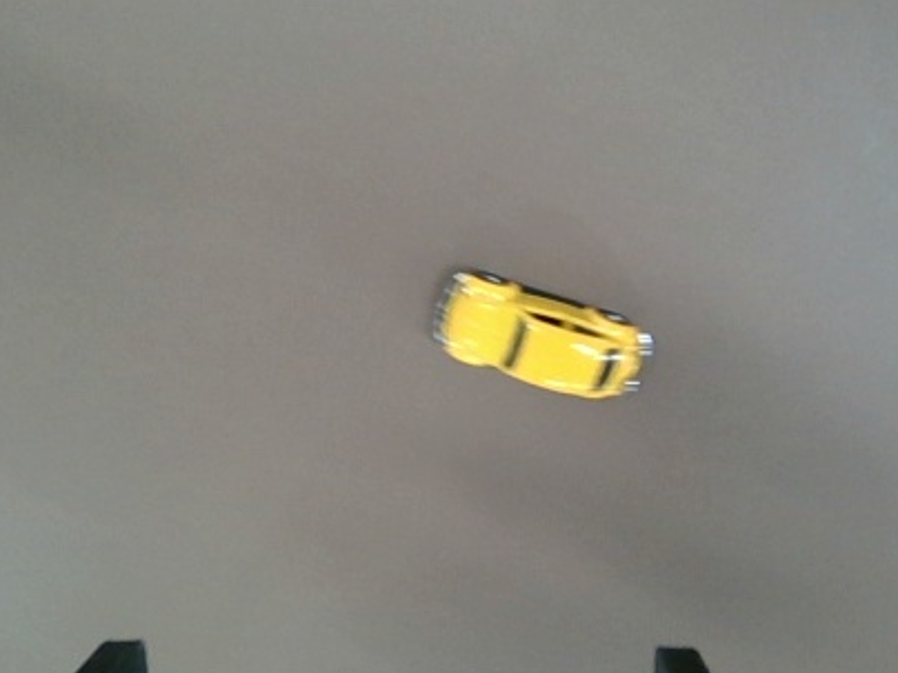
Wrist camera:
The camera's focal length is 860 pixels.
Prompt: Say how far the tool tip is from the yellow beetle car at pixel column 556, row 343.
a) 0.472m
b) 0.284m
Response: b

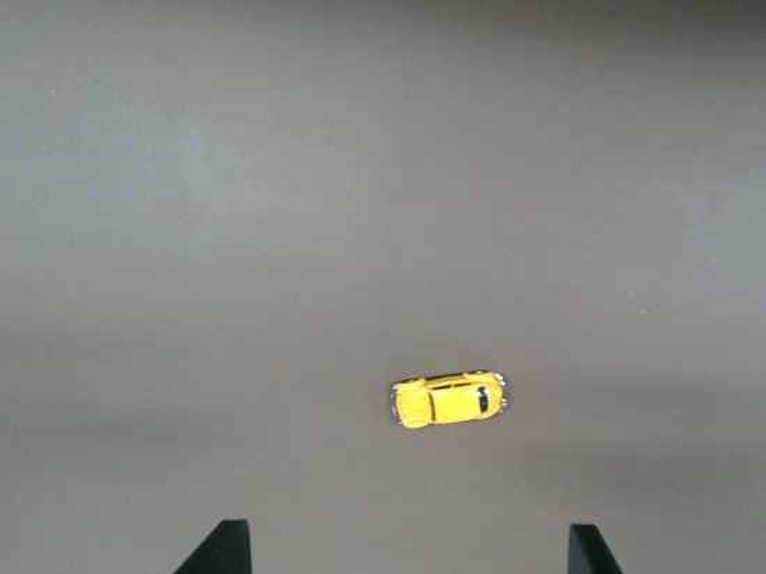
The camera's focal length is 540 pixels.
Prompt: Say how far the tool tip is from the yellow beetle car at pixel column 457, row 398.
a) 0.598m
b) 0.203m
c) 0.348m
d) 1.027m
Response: c

